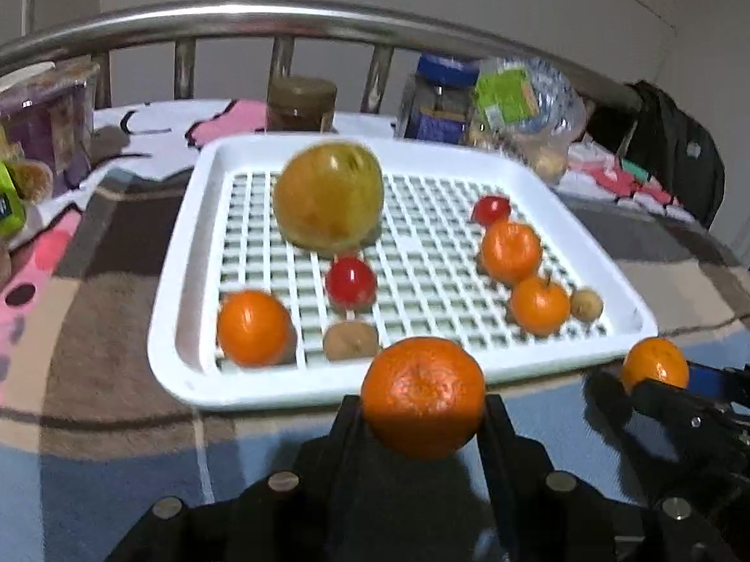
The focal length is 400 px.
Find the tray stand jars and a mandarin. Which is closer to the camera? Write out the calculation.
Tray stand jars: pixel (302, 104), depth: about 33.5 cm
Mandarin: pixel (423, 399), depth: about 10.5 cm
Comparison: 10.5 < 33.5
Answer: mandarin
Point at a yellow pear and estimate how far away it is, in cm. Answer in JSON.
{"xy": [328, 196], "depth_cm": 21.3}
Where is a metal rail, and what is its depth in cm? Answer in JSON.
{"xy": [233, 19], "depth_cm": 37.2}
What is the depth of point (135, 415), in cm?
15.1
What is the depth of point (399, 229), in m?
0.295
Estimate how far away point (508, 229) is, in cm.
25.7
